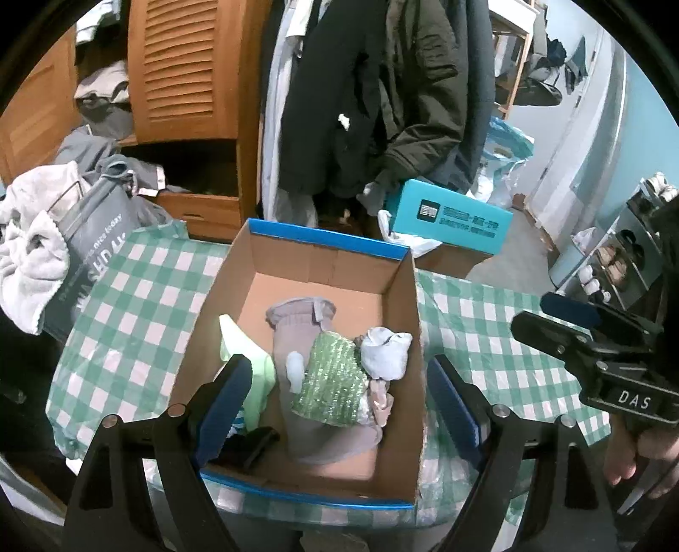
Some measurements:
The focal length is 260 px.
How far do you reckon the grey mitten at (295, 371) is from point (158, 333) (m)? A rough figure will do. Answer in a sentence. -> From the grey mitten at (295, 371) to point (158, 333) it is 0.23 meters.
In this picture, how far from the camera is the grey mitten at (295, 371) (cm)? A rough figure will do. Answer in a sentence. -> The distance from the camera to the grey mitten at (295, 371) is 27 centimeters.
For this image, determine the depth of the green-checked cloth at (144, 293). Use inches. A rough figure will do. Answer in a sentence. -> From where the picture was taken, the green-checked cloth at (144, 293) is about 14 inches away.
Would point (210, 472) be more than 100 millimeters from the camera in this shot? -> yes
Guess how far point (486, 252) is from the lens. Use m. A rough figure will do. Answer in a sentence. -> From where the picture was taken, point (486, 252) is about 0.65 meters away.
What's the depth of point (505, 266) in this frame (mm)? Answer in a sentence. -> From where the picture was taken, point (505, 266) is about 1139 millimeters away.
